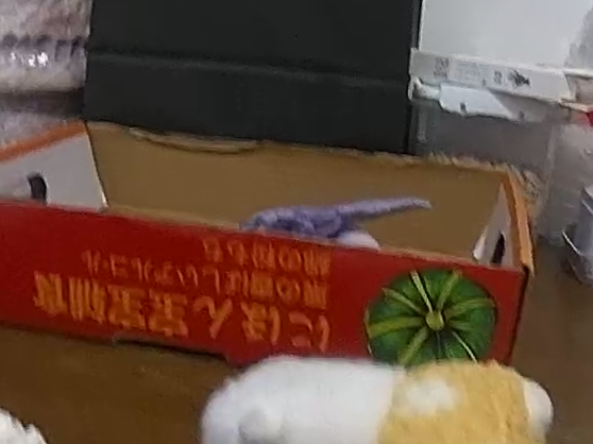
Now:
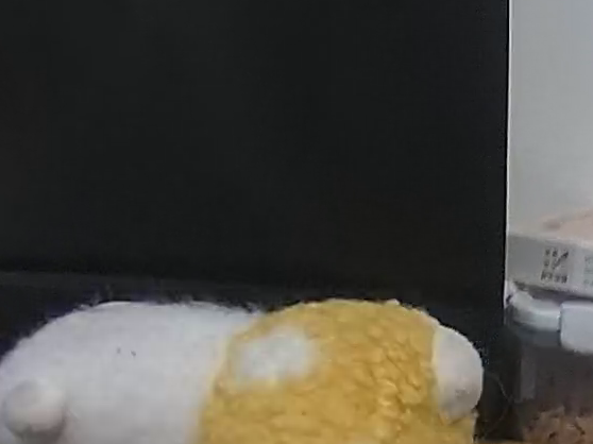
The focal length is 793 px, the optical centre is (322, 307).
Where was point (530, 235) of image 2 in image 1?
[430, 53]
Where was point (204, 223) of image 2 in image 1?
[250, 30]
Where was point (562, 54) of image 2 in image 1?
out of view
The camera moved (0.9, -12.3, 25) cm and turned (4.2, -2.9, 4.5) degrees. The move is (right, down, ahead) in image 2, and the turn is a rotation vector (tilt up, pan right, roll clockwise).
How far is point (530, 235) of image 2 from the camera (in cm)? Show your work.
In image 1: (430, 53)
Lens distortion: too large to triangulate
Depth ~ 31.2 cm
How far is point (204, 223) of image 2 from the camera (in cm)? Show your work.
In image 1: (250, 30)
Lens distortion: too large to triangulate
Depth ~ 31.3 cm
